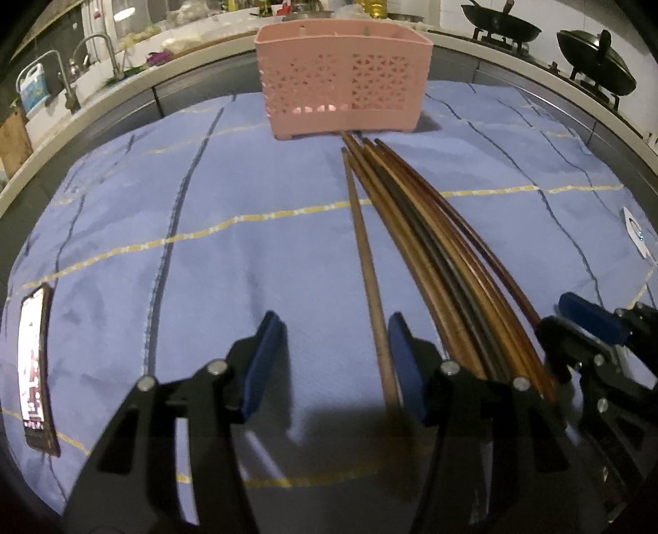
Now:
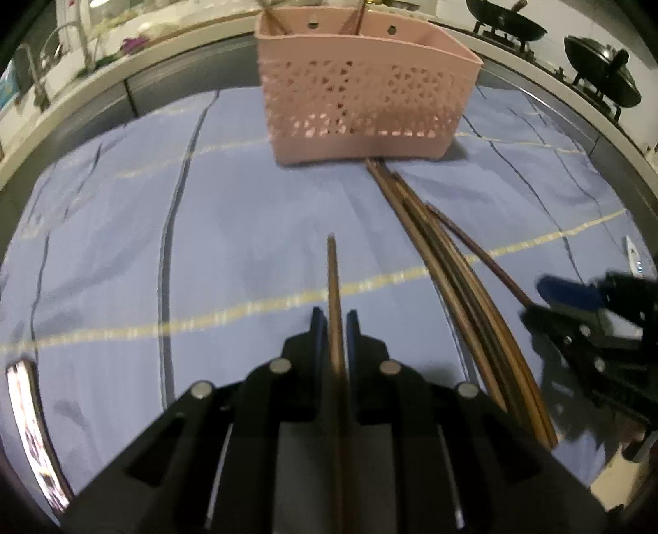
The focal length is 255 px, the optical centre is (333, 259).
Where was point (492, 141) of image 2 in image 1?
[472, 122]
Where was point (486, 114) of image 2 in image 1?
[472, 104]
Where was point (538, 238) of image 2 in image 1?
[509, 189]
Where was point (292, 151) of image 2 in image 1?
[285, 127]
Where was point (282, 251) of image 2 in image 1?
[269, 188]
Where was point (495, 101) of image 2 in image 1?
[486, 95]
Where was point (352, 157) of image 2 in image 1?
[334, 131]
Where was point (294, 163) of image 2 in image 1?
[287, 137]
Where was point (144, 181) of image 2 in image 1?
[170, 155]
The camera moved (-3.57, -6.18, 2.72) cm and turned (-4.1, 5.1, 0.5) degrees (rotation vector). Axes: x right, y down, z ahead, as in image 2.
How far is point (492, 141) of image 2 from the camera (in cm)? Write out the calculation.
Same point in image 1: (472, 122)
Lens distortion: too large to triangulate
Estimated depth ≈ 25.0 cm
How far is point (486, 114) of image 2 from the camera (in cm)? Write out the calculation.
Same point in image 1: (472, 104)
Lens distortion: too large to triangulate
Estimated depth ≈ 29.9 cm
